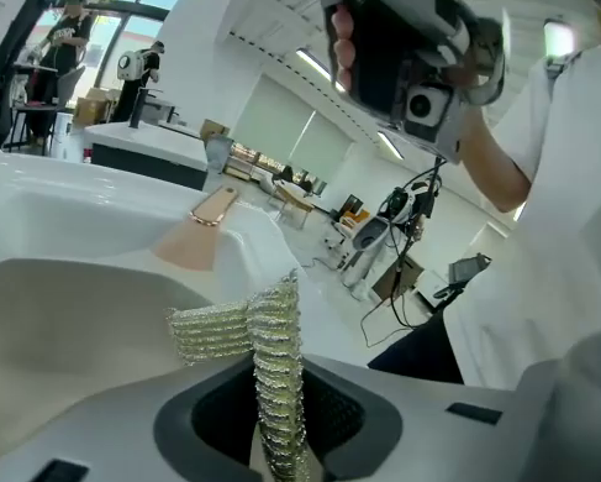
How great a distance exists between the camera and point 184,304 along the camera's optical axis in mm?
102

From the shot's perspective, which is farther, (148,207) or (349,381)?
(148,207)

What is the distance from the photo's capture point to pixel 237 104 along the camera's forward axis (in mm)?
3544

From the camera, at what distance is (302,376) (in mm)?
78

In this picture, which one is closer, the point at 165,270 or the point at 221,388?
the point at 221,388

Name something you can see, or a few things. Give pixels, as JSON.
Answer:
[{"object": "silvery mesh scrubber", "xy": [211, 329]}]

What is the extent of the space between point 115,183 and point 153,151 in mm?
396

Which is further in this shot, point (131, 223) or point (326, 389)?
point (131, 223)

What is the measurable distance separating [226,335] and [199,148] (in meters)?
0.808

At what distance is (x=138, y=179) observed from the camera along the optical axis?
18.1 centimetres

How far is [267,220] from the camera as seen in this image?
0.273 m

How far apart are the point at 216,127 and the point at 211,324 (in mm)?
4597

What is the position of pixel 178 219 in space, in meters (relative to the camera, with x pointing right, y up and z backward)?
(-0.140, 0.028, -0.188)

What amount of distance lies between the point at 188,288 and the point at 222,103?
471.2 cm

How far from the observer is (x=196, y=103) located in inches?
121.83

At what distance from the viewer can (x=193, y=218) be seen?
14.8 cm

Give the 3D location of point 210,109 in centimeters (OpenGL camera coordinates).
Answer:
(-181.3, 287.4, -331.1)

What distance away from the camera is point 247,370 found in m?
0.076
